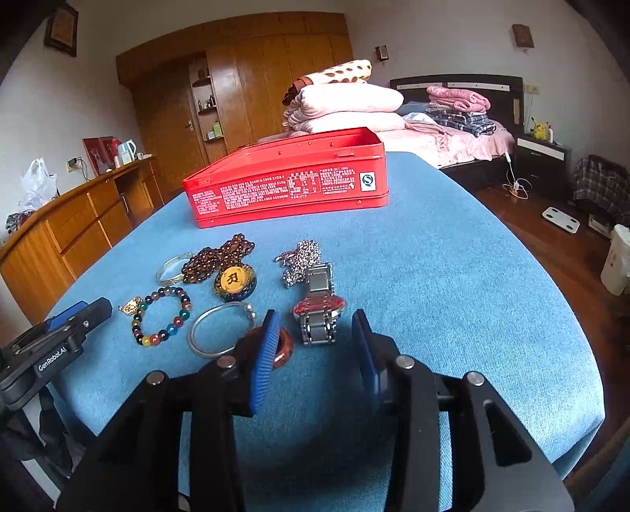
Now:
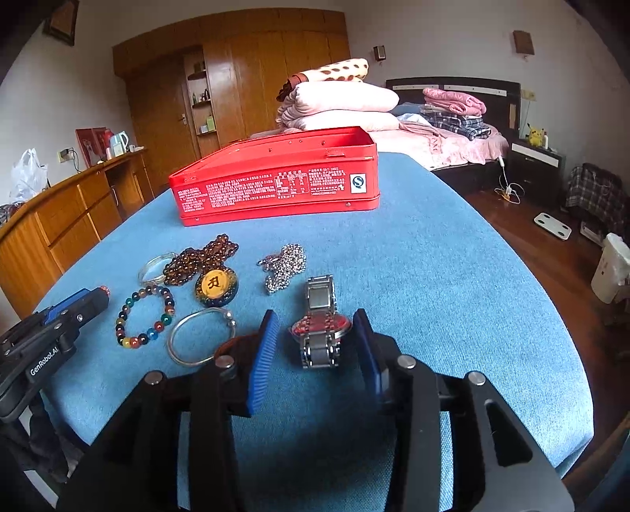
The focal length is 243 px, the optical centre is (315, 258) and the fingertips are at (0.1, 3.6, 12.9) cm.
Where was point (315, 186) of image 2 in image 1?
[327, 185]
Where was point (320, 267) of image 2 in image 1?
[335, 261]
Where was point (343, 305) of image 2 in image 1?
[358, 293]
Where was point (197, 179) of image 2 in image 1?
[211, 182]
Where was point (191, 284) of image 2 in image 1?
[210, 281]
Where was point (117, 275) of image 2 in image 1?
[133, 277]
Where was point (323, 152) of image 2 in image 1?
[332, 153]
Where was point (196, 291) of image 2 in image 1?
[216, 287]
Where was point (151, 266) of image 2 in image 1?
[169, 266]
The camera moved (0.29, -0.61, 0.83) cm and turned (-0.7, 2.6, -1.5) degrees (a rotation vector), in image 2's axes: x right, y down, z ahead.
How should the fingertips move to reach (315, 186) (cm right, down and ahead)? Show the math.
Match in image 1: (327, 185)
Lens distortion: small
Without the rotation = (327, 185) rotated by (0.7, -2.6, 1.5) degrees = (318, 182)
Shift in y = 182 - 186 = -4 px, too small to triangulate
Estimated depth ≈ 23.4 cm
Right of the camera ≈ 0.1 cm
Down from the camera ≈ -7.2 cm
From the fingertips = (right, down, depth) - fingertips = (0.1, -7.2, 23.4) - (0.1, 3.6, 12.9) = (0.0, -10.8, 10.5) cm
Between the fingers? no
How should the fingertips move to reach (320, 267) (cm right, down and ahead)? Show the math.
Match in image 1: (335, 261)
Lens distortion: small
Without the rotation = (335, 261) rotated by (0.7, -2.6, 1.5) degrees = (324, 258)
Shift in y = 258 - 267 = -9 px, too small to triangulate
Estimated depth ≈ 17.4 cm
Right of the camera = (x - centre x) * depth / focal length = (320 - 315) * 17.4 / 243 = 0.4 cm
Down from the camera = (y - centre y) * depth / focal length = (267 - 258) * 17.4 / 243 = 0.6 cm
From the fingertips = (right, down, depth) - fingertips = (0.4, 0.6, 17.4) - (0.1, 3.6, 12.9) = (0.3, -3.0, 4.5) cm
Between the fingers? no
